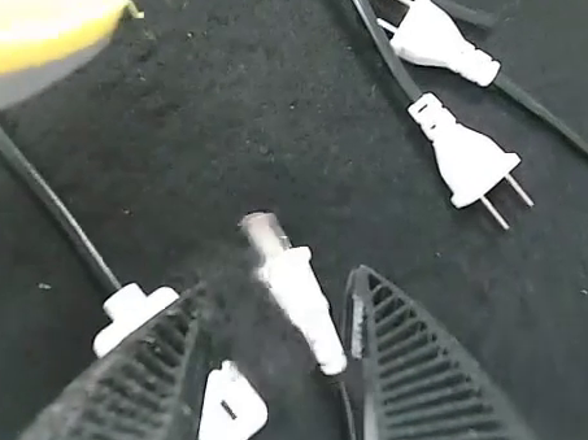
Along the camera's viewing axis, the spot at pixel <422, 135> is 0.208 metres out.
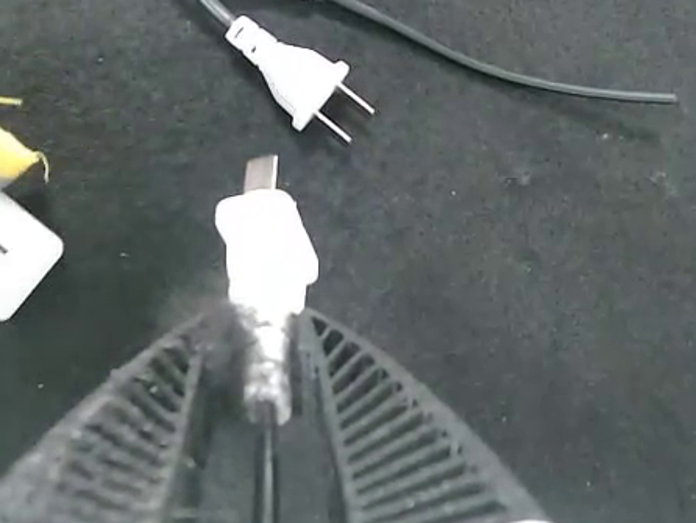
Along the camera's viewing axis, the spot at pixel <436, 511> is 0.092 metres out.
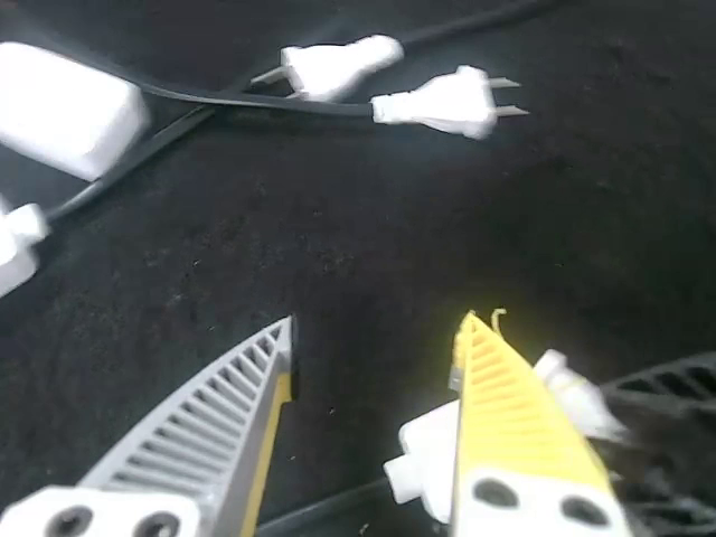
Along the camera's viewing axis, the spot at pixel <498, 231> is 0.176 metres out.
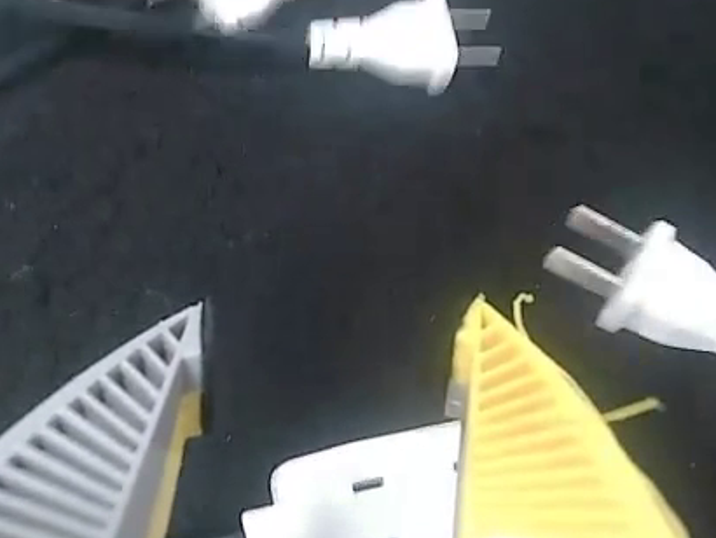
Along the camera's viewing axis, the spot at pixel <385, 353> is 0.191 metres out.
